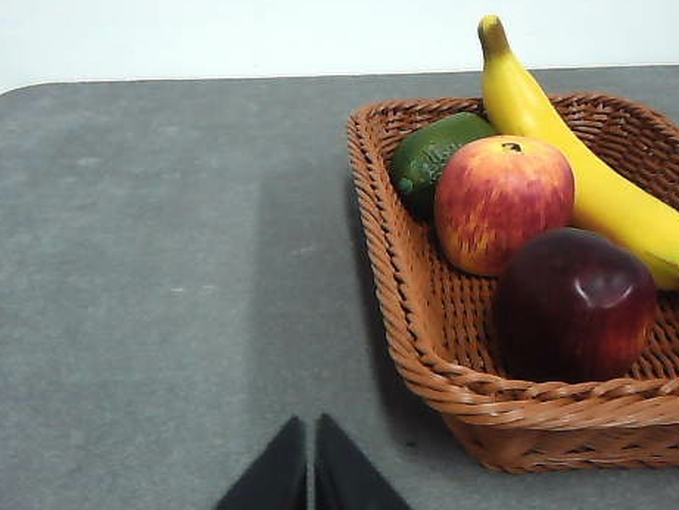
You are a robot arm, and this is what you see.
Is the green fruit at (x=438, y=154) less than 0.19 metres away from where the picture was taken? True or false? false
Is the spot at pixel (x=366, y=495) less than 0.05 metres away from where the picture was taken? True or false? false
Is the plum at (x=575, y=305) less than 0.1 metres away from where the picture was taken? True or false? false
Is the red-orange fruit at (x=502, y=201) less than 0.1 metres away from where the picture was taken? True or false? false
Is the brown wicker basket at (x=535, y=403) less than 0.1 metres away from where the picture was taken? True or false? false
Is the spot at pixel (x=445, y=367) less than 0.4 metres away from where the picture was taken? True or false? true
